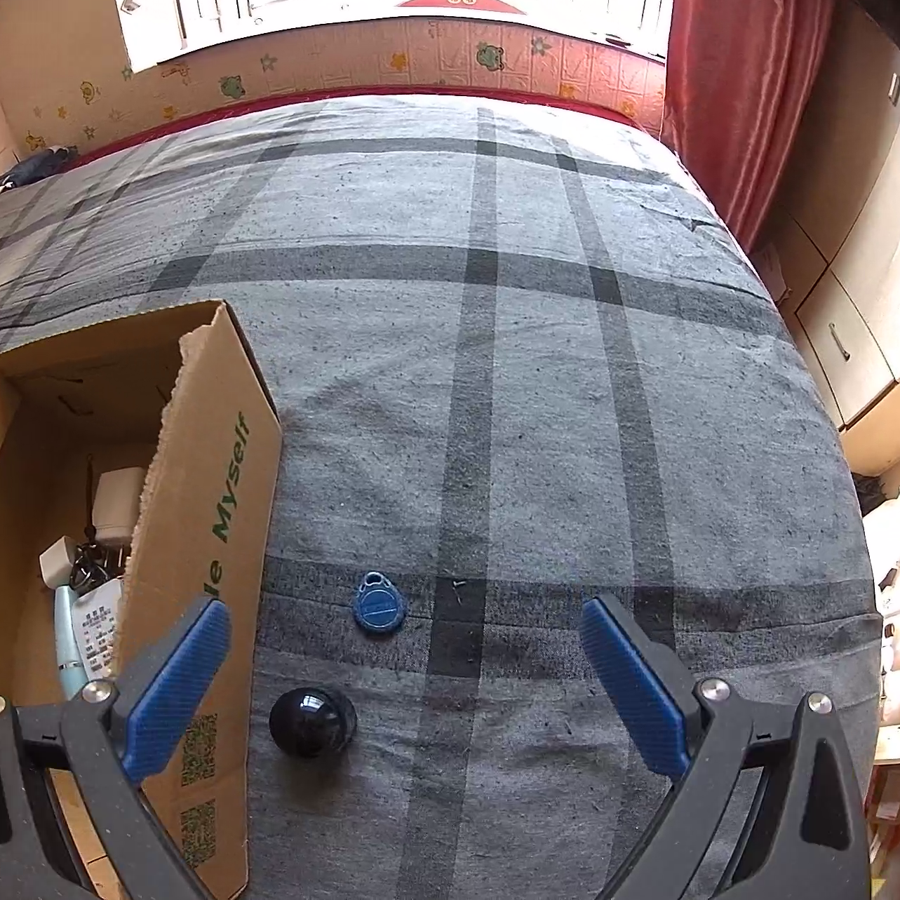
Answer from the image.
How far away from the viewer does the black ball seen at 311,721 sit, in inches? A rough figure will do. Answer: Roughly 7 in from the viewpoint.
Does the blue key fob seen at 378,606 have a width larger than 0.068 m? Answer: no
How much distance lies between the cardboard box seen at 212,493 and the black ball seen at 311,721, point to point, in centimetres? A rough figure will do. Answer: ~11 cm
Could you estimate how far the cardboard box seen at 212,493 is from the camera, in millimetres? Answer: Estimated at 177 mm.
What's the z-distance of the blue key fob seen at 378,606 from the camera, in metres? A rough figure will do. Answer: It's roughly 0.22 m from the lens.
